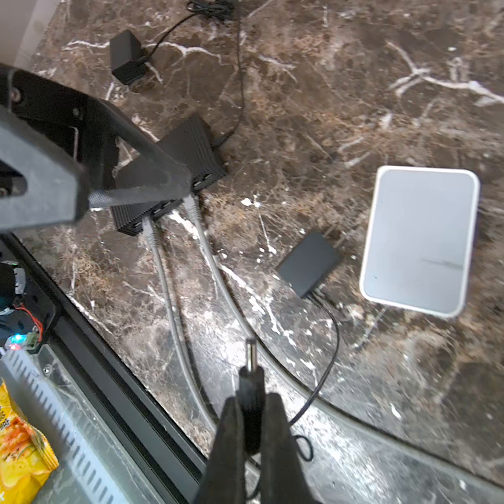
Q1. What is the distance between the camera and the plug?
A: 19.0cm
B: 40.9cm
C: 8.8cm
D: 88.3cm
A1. C

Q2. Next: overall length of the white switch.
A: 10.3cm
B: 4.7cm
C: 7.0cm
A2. A

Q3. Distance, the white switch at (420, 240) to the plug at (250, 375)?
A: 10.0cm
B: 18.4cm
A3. B

